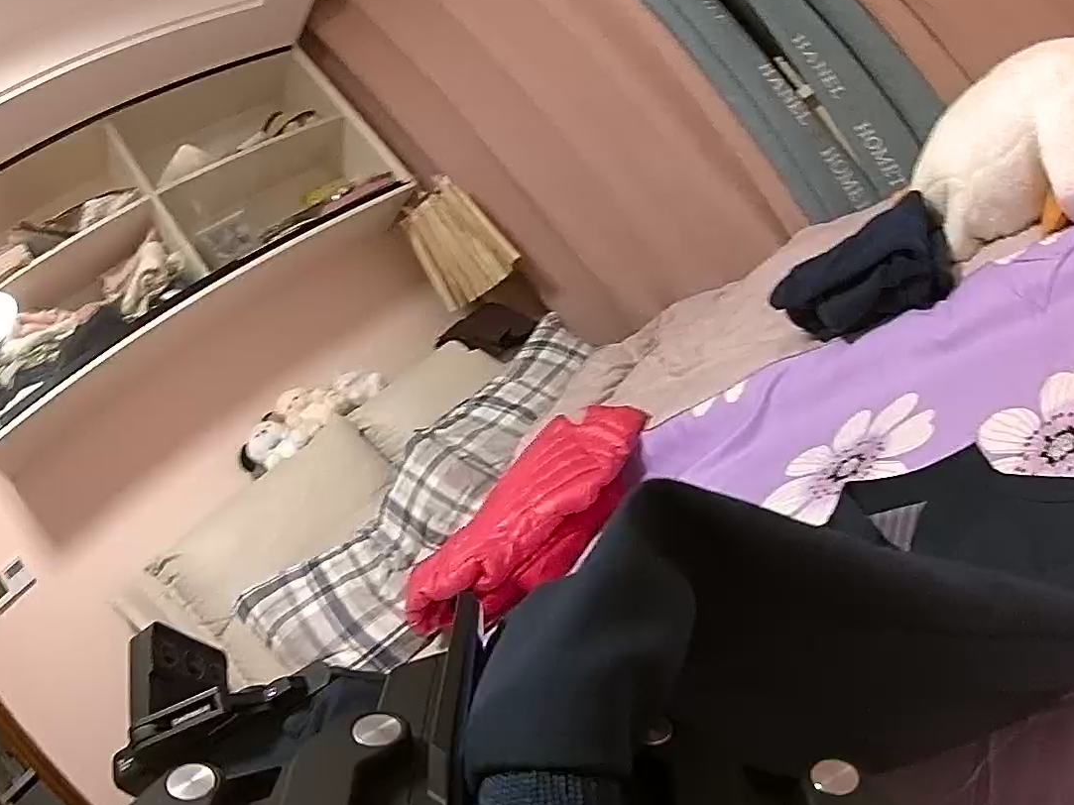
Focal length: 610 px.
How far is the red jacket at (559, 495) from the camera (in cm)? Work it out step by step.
Real span ≈ 57.8 cm
Endpoints: (433, 632), (638, 410)
Apparent span = √((638 − 433)² + (632 − 410)²) = 302 px
Distance = focal length × real span / apparent span = 610 × 57.8 / 302 = 116.7 cm
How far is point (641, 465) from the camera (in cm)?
115.0
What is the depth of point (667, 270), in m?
1.75
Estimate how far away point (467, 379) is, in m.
1.83
